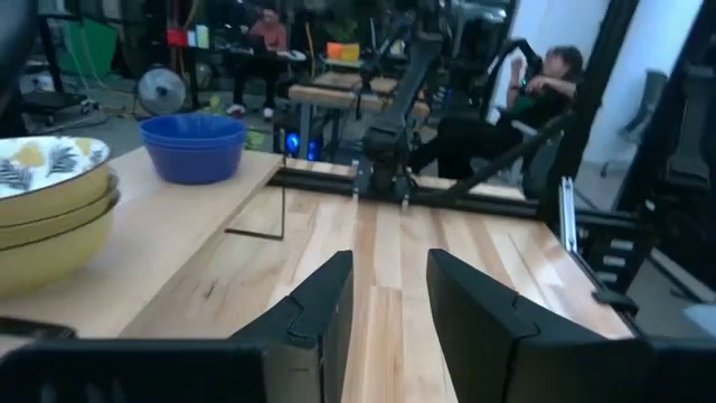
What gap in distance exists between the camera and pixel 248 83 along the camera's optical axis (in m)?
4.439

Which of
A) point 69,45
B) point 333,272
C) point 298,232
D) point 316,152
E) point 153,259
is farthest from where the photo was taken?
point 69,45

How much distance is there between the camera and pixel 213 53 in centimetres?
427.9

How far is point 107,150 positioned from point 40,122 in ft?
14.073

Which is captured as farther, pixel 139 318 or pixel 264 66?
pixel 264 66

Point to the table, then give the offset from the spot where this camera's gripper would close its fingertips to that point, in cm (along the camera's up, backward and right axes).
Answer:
(503, 255), offset (-7.2, -53.7, 24.7)

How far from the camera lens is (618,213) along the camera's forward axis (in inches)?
32.28

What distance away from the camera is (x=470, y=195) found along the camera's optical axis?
32.77 inches

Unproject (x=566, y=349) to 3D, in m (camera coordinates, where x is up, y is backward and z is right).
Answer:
(-0.019, -0.047, 0.027)

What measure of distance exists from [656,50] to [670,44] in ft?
0.368

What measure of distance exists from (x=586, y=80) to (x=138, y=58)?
5030 millimetres

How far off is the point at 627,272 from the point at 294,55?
4.209 metres

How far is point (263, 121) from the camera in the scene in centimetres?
398.2

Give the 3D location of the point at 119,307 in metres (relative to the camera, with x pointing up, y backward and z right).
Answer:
(-0.069, -0.240, -0.162)

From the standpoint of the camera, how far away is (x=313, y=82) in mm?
2393

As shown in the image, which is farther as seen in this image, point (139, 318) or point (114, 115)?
point (114, 115)

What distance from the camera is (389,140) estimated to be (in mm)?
733

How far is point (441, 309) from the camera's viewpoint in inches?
3.64
